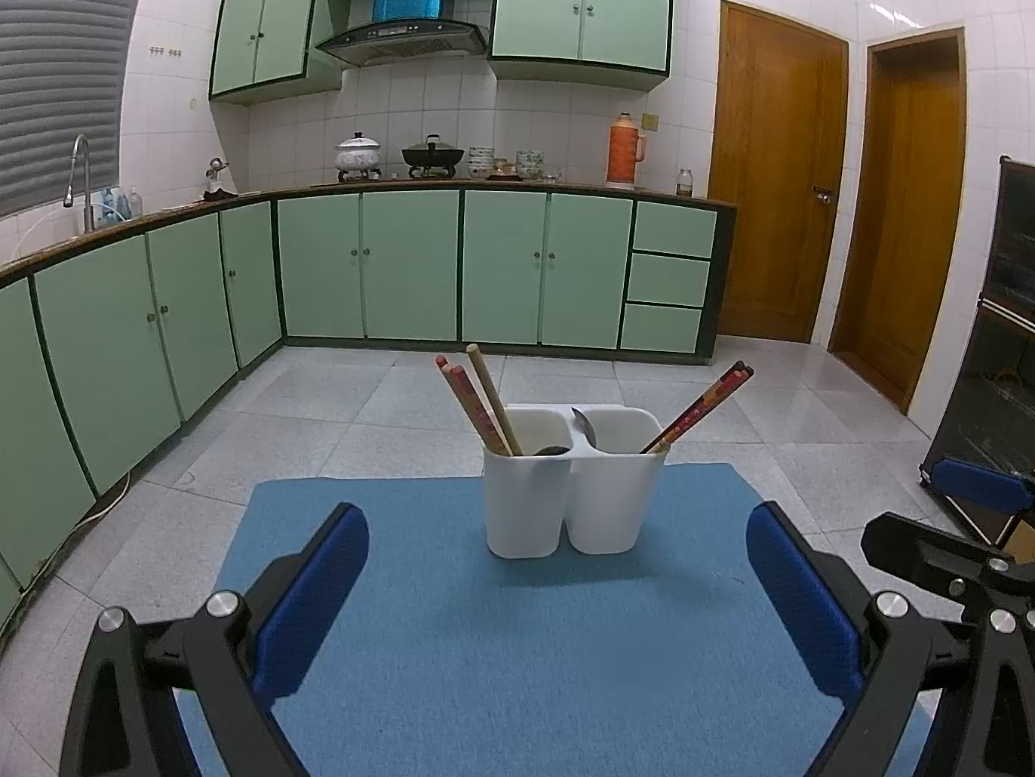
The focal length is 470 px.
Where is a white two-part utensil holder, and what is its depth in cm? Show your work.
Position in the image: (599, 491)
Edge pixels: (483, 481), (655, 481)
Apparent size = 655 − 483 = 172 px
Real size ≈ 14.1 cm
Depth = focal length × real size ÷ apparent size = 470 × 14.1 ÷ 172 = 38.5 cm
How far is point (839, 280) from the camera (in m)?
2.463
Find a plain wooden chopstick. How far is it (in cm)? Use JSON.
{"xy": [494, 399], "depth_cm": 30.2}
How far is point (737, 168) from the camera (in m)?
2.283
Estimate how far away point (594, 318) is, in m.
2.084
